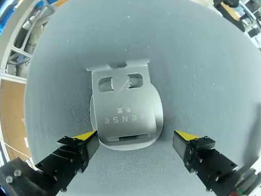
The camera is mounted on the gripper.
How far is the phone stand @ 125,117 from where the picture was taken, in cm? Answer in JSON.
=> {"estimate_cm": 9.9}
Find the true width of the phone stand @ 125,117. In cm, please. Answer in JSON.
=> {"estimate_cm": 8.5}
